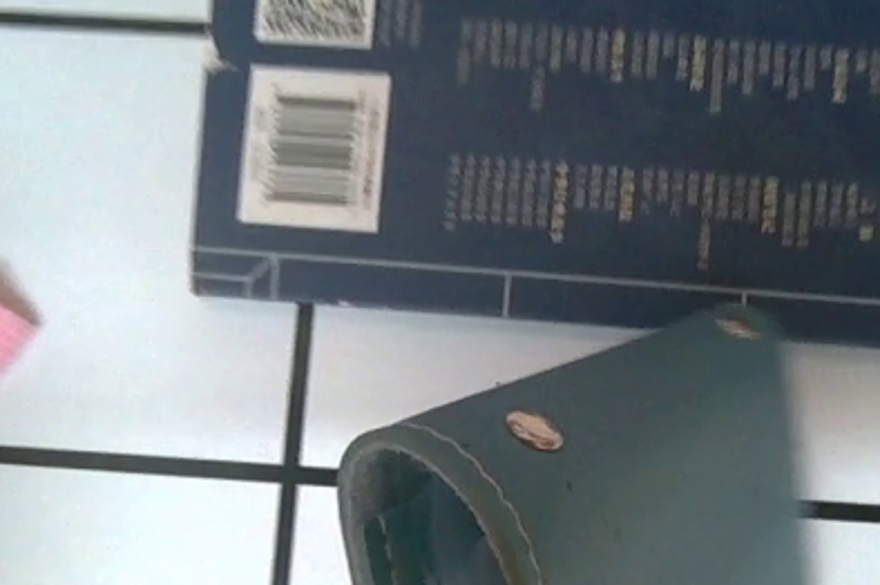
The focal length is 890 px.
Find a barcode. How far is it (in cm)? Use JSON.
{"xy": [313, 150], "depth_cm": 18.4}
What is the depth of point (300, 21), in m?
0.18
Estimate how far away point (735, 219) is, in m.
0.18
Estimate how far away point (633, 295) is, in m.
0.18
